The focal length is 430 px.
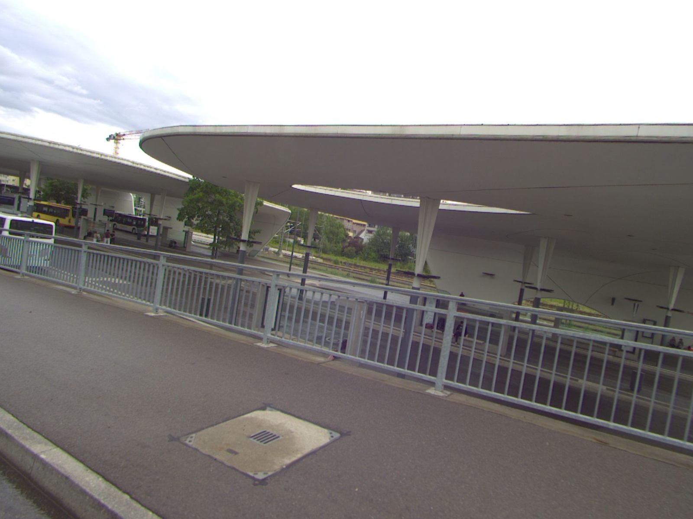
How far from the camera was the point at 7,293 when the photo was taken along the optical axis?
7940mm

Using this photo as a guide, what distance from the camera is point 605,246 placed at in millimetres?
21681

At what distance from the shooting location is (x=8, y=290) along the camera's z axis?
324 inches

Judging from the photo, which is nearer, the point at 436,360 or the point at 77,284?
the point at 77,284

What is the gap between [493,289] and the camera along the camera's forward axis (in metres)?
44.2

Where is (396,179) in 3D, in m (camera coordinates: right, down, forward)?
(1.58, -2.39, 13.33)

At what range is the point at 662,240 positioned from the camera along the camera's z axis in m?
15.7

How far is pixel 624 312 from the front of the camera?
123ft

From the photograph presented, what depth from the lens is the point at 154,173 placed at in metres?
32.7

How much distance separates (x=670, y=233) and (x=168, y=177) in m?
32.5

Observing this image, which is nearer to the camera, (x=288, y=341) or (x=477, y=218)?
(x=288, y=341)

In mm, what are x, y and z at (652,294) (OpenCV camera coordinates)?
(27025, 2994, 36256)

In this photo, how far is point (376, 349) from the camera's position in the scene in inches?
831

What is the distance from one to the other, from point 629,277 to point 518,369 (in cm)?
2361

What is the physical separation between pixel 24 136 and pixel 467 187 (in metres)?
28.9

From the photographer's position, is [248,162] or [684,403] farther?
[684,403]

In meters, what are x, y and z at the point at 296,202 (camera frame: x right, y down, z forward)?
(-3.31, -3.69, 29.32)

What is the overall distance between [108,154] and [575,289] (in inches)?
1590

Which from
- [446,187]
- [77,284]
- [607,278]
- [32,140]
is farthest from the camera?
[607,278]

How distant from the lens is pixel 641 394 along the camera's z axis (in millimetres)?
19370

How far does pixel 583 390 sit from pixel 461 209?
408 inches

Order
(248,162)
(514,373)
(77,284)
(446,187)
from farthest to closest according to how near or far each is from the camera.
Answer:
(514,373)
(248,162)
(446,187)
(77,284)

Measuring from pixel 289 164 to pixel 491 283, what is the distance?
34493 mm
